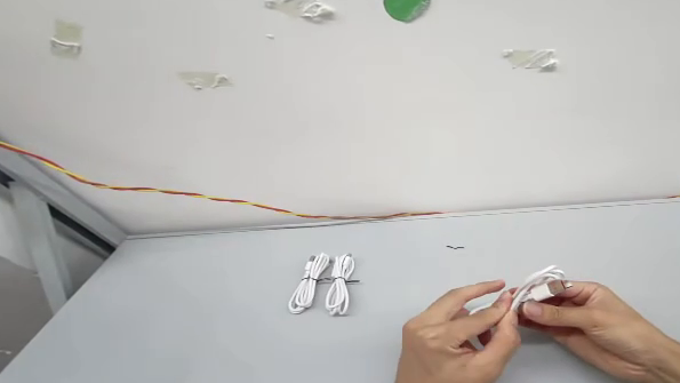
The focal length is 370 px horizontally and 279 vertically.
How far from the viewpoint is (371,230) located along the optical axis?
518mm

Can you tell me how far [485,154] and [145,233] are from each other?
1.819 feet

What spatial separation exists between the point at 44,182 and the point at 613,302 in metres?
0.68

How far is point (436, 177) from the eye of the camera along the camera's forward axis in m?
0.56

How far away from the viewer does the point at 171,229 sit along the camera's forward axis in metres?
0.62

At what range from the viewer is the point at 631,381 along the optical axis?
0.798 ft

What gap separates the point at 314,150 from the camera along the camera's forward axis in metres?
0.59

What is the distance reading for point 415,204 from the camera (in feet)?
1.82

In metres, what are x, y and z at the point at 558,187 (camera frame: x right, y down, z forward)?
(0.337, -0.008, 0.508)

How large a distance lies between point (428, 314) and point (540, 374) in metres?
0.14

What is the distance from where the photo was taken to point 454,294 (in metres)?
0.29

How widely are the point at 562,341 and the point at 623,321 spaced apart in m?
0.07

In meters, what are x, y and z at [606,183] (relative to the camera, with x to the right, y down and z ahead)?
(0.409, -0.017, 0.490)

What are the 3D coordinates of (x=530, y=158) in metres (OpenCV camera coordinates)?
(0.300, -0.070, 0.530)

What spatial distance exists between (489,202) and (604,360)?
1.044 feet

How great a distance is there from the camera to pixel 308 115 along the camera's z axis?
61.1 centimetres

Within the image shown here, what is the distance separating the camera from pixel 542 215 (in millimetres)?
446
